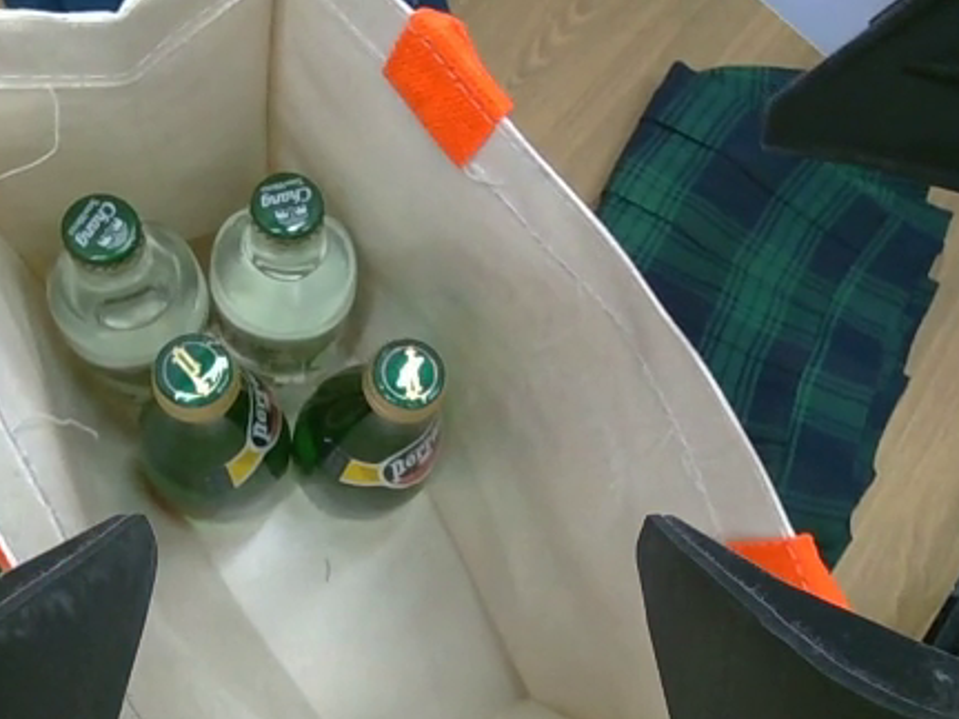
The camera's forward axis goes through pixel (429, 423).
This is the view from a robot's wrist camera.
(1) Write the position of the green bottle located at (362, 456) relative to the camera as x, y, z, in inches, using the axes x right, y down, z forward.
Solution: [-1.1, 0.5, 13.7]
